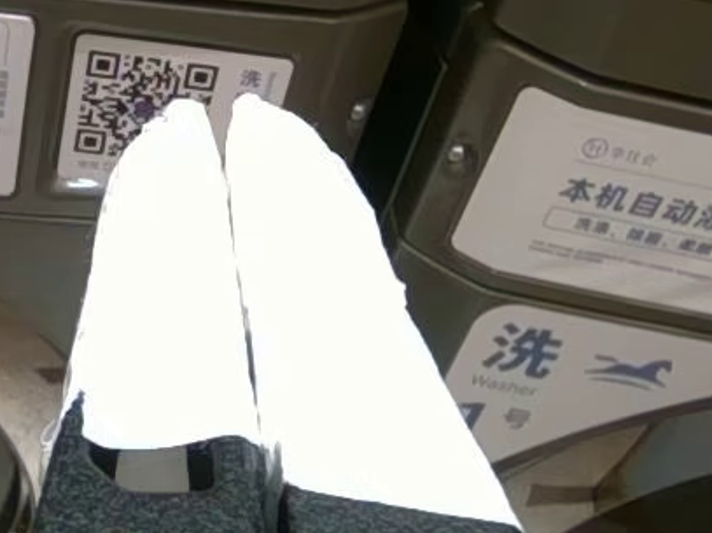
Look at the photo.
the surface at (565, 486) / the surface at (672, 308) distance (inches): 6.5
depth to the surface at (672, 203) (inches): 22.9
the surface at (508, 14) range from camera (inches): 20.8
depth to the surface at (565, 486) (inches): 29.5
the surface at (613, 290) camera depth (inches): 24.5
